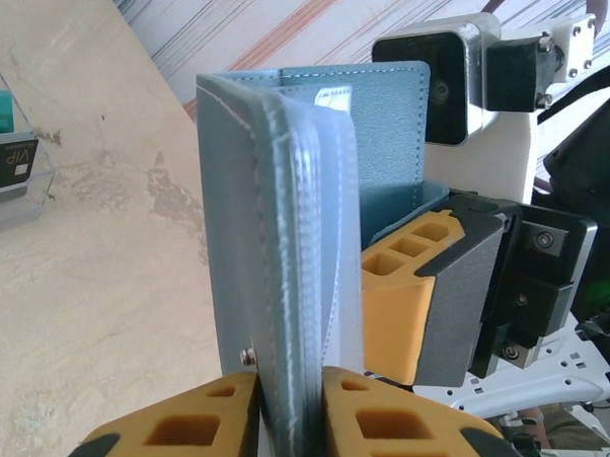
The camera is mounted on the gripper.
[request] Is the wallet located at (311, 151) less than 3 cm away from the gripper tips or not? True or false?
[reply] false
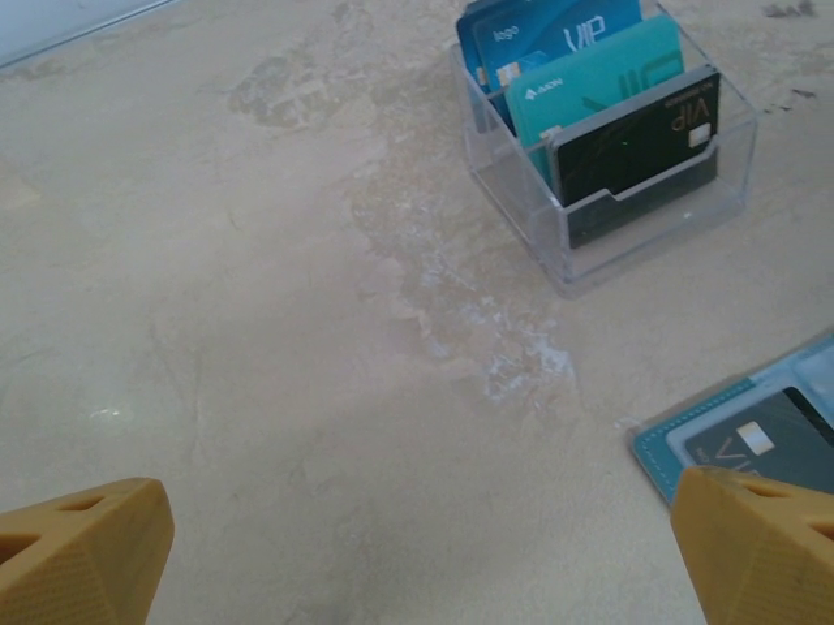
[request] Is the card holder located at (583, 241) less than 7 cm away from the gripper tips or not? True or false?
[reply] false
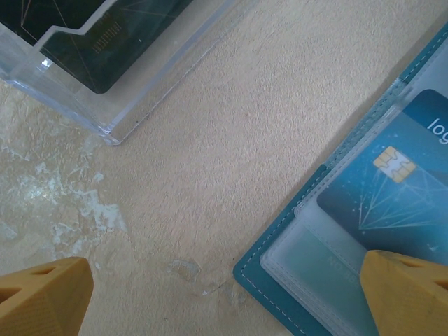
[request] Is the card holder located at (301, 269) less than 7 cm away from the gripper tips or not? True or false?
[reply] true
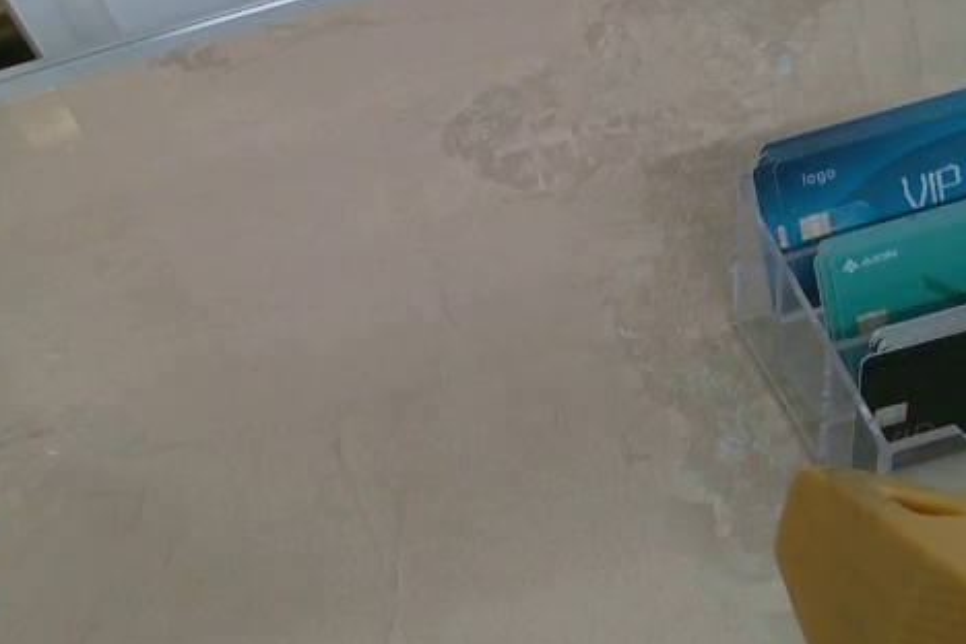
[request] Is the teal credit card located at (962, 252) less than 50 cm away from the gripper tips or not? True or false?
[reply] true
